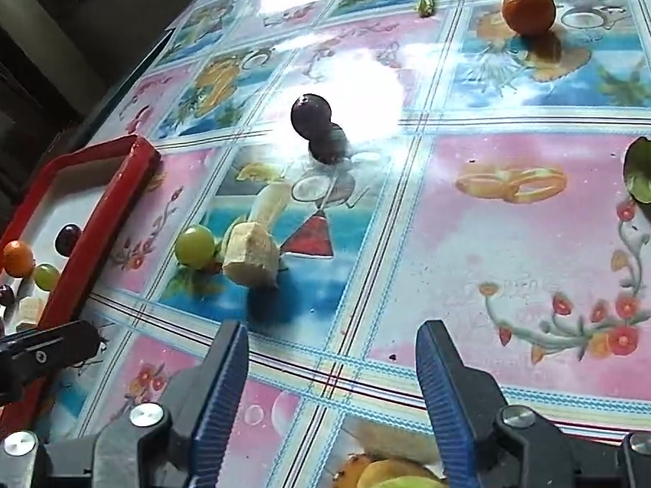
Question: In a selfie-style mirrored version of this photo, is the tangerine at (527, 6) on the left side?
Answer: Yes

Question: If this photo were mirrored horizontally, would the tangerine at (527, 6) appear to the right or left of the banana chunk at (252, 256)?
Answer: Left

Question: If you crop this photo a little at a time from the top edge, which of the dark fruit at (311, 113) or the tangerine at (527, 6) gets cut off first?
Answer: The tangerine

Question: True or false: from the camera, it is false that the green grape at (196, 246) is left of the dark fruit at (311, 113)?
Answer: False

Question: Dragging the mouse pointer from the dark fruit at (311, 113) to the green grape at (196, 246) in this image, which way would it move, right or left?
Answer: Left

